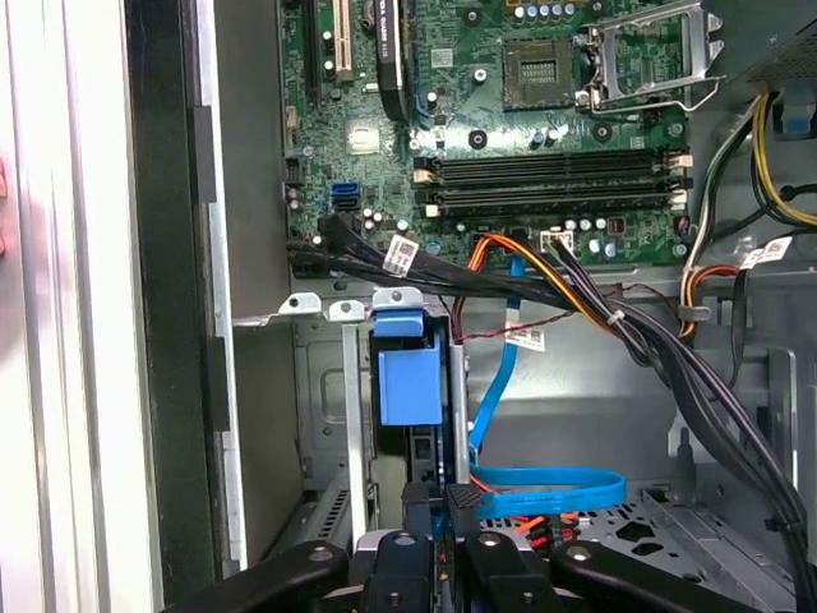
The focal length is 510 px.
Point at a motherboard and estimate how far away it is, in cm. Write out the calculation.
Pixel: (441, 124)
Edges: (285, 132), (686, 132)
Size in pixels = 686 - 285 = 401 px
Real size ~ 24.5 cm
Distance from the camera = focal length * real size / size in pixels = 510 * 24.5 / 401 = 31.2 cm
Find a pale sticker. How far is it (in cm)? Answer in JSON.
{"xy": [401, 254], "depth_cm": 24.6}
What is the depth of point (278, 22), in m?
0.32
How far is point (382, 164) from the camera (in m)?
0.32
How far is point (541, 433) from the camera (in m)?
0.34
